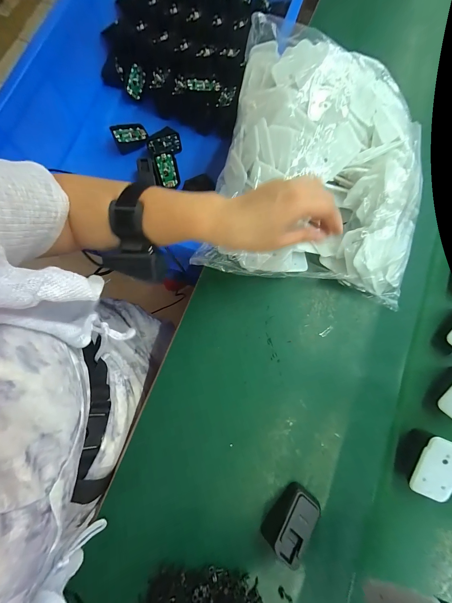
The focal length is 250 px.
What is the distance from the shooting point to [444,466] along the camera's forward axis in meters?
0.28

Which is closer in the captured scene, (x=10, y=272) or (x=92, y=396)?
(x=10, y=272)

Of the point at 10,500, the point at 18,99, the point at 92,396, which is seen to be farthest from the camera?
the point at 18,99

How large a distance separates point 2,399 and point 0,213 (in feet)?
0.44

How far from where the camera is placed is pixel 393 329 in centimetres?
32.9

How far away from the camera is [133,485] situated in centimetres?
35.2

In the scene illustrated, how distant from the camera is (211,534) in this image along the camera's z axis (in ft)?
1.02

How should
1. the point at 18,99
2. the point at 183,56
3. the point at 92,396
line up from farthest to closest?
the point at 183,56 → the point at 18,99 → the point at 92,396

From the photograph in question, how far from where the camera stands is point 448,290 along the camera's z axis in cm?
35.3

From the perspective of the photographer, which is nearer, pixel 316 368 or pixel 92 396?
pixel 92 396

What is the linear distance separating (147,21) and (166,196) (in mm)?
510

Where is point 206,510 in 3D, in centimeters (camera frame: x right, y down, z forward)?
(-2.5, 27.4, 32.8)

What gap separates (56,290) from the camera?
190 millimetres

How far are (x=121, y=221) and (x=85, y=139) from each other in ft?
1.36

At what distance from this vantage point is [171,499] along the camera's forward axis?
13.43 inches

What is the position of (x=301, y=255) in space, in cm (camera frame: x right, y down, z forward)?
(10.4, -6.3, 34.4)

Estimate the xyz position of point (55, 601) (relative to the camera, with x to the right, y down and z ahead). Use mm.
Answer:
(-136, 239, 199)

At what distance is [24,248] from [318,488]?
1.322ft

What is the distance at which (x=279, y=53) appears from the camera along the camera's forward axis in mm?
339

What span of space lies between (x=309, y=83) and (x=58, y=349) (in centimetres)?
40.5

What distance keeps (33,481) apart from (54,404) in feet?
0.15

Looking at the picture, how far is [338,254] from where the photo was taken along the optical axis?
339 millimetres
